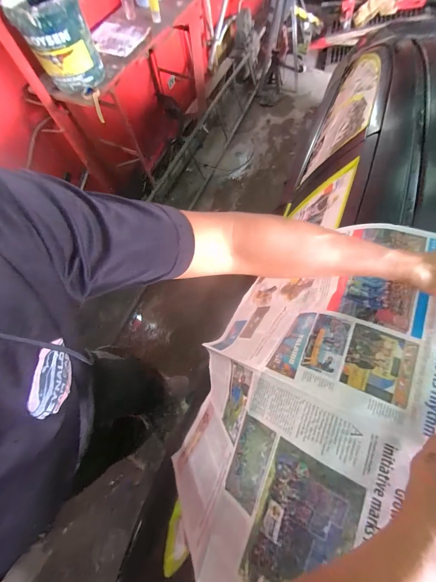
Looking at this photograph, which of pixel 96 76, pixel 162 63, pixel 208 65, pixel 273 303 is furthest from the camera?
pixel 208 65

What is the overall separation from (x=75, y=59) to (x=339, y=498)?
1666 mm

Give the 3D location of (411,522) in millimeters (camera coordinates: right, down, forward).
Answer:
(165, 195, 230)

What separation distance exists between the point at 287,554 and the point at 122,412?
1.090 metres

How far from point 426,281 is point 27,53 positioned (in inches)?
65.43

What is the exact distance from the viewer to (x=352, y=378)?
14.45 inches

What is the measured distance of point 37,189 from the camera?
20.2 cm

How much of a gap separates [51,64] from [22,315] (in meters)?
1.480

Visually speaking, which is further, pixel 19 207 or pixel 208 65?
pixel 208 65

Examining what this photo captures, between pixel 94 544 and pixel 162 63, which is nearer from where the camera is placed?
pixel 94 544

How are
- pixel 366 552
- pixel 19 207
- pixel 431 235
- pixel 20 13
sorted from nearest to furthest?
pixel 19 207, pixel 366 552, pixel 431 235, pixel 20 13

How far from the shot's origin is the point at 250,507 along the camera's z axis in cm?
38.9

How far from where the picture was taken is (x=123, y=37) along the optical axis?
1.309m

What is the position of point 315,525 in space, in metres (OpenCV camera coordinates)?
(0.119, 0.282, 0.331)

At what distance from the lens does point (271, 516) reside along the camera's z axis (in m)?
0.363

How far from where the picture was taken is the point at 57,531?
1425 millimetres

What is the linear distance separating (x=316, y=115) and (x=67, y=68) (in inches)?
81.47

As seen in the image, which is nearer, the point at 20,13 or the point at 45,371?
the point at 45,371

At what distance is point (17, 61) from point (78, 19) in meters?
0.325

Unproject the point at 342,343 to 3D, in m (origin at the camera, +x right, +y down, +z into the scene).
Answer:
(0.189, 0.077, 0.388)

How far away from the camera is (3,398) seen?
0.222 m

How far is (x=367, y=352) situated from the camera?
0.371 metres

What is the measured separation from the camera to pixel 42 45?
1.019 meters
